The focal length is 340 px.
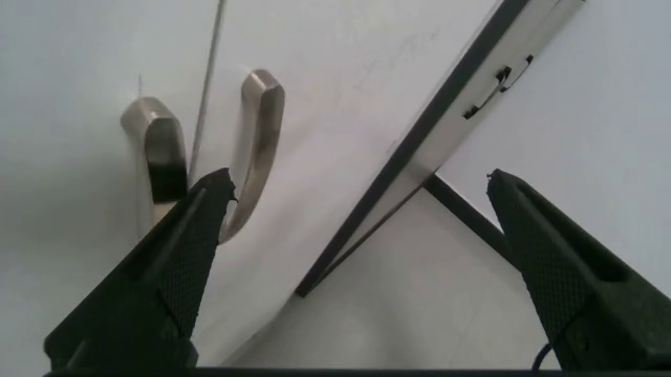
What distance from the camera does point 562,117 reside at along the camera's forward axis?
100.2 cm

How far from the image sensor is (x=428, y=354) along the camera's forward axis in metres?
0.948

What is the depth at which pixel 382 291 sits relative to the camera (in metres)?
1.047

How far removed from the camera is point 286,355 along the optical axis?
2.636 ft

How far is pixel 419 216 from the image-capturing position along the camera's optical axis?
4.522 feet

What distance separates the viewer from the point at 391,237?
1221 millimetres

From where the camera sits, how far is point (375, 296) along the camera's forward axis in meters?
1.027

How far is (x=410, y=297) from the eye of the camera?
1.059m

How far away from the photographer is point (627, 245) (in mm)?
1035

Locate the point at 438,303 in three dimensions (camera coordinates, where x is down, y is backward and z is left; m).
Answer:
(0.353, -1.088, -0.337)
